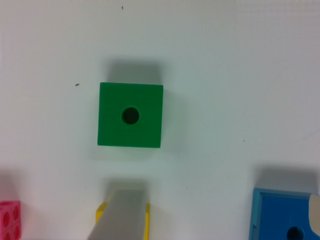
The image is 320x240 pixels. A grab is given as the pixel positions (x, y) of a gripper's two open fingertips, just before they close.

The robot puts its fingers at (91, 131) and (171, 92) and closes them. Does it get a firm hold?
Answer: Yes

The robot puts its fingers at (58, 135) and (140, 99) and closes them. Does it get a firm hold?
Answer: No

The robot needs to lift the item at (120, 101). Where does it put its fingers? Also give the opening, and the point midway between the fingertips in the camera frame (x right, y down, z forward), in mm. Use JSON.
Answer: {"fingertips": [[91, 114], [173, 116]], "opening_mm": 82, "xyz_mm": [-28, -4, 310]}

